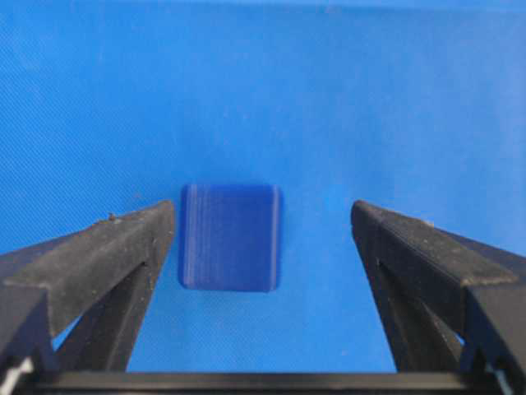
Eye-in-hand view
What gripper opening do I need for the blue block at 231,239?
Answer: 0.040 m.
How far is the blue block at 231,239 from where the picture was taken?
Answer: 0.201 m.
